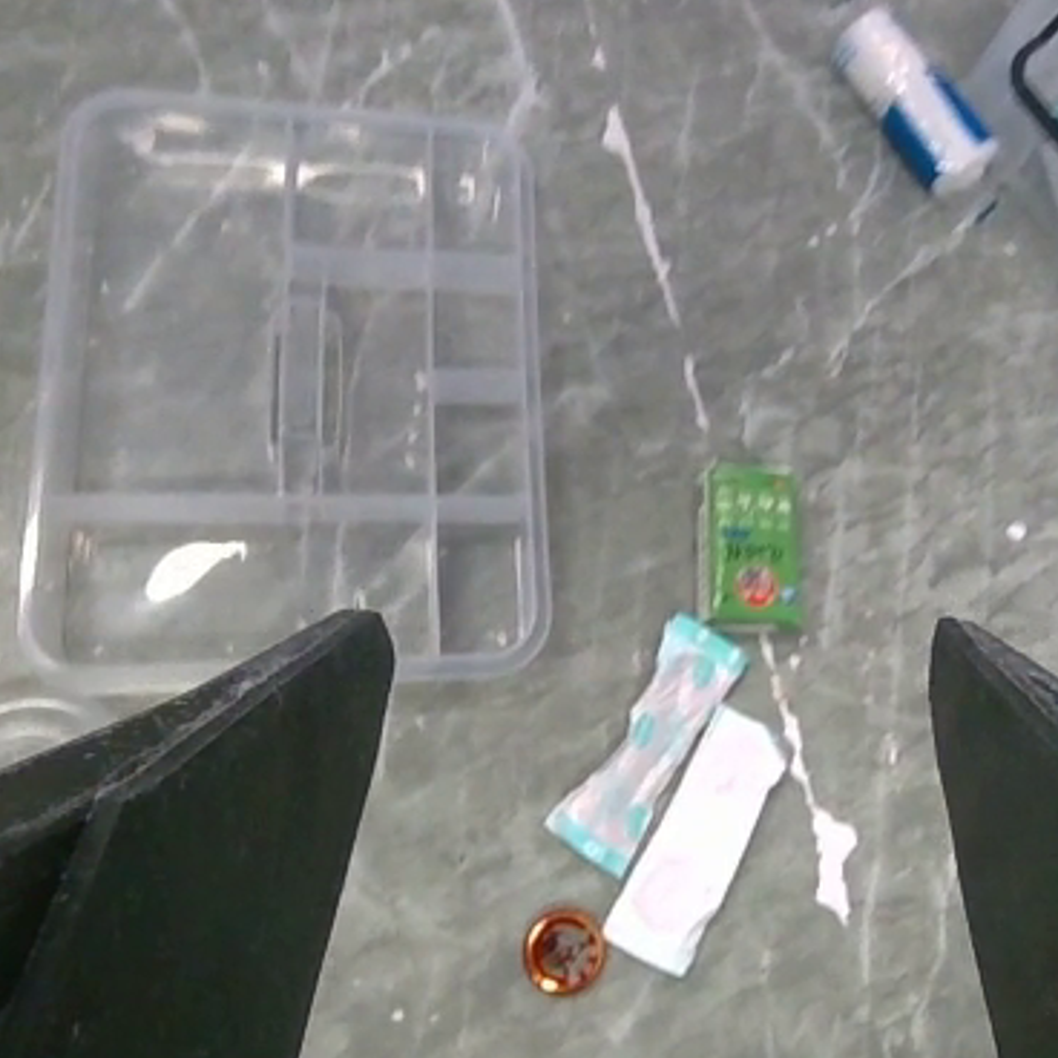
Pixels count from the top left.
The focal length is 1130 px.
Would a 0.021 m slot accommodate the green packet widthwise? (yes/no)
Answer:
no
What is the distance between the camera and the green packet?
Answer:
0.393 m
The green packet: how long?
Answer:
0.059 m
